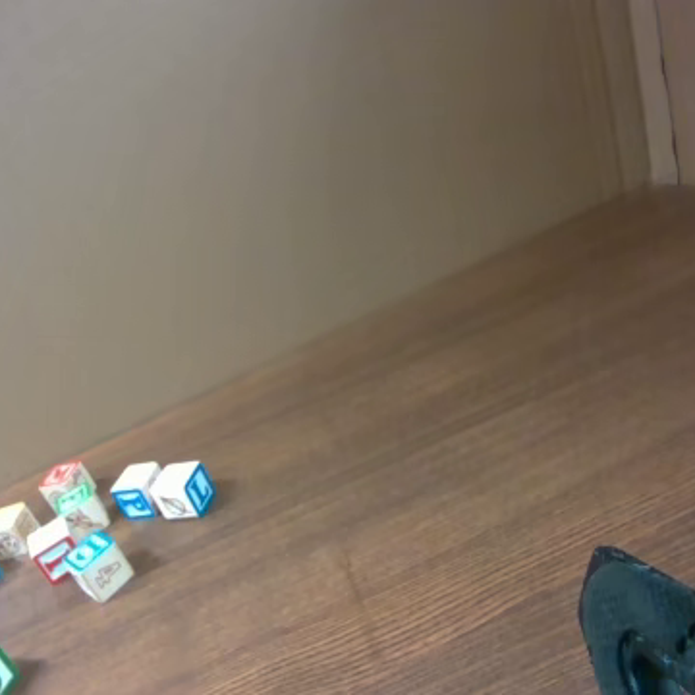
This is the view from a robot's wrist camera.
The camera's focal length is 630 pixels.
Does the pale wooden cube at 184,491 lie closer than 480mm to the tips of the claw?
Answer: Yep
